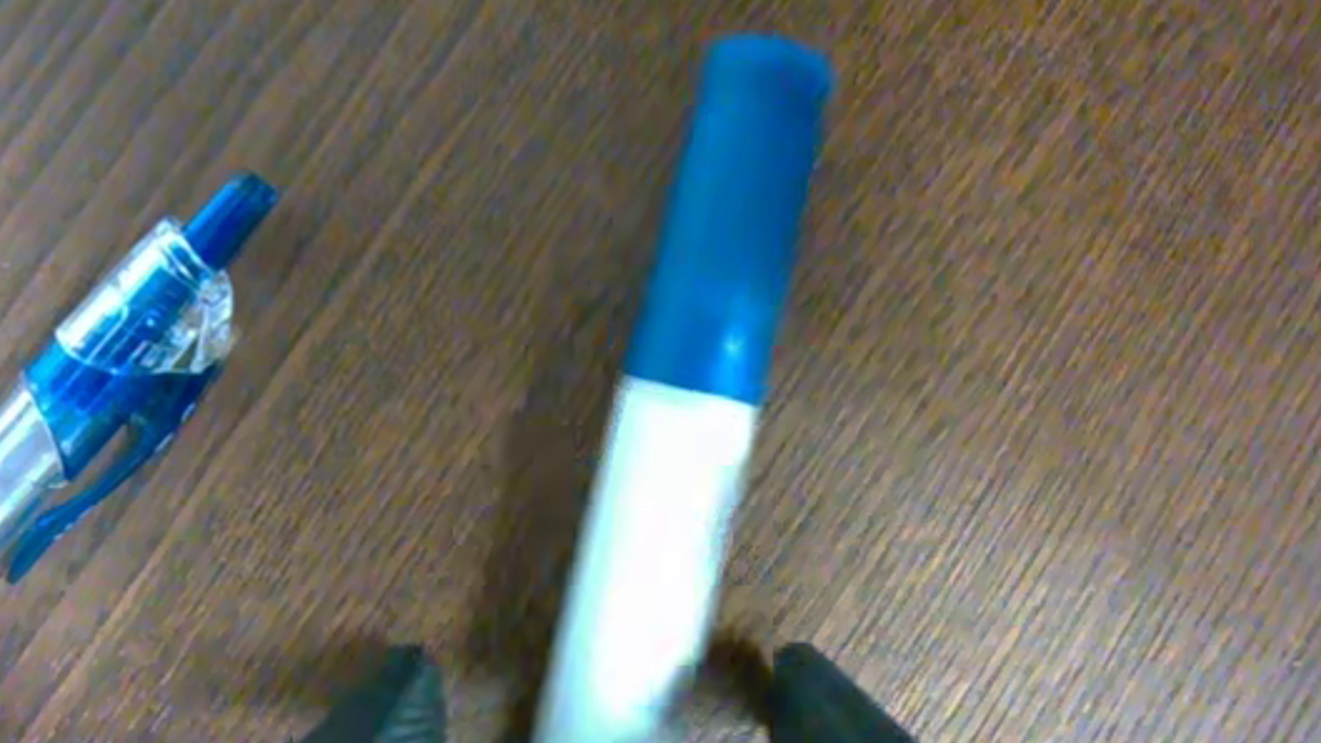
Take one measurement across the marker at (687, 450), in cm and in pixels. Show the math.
Actual size: about 1.6 cm
Edges: (609, 431), (747, 466)
Apparent size = sqrt((747 - 609)^2 + (466 - 431)^2) = 142 px
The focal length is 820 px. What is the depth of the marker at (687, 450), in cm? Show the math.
Distance from the camera = focal length * actual size / apparent size = 820 * 1.6 / 142 = 9.2 cm
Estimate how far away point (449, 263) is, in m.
0.101
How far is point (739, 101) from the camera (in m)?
0.086
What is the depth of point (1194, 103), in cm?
10.0
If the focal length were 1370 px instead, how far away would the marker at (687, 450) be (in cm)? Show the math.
Distance from the camera = focal length * actual size / apparent size = 1370 * 1.6 / 142 = 15.4 cm
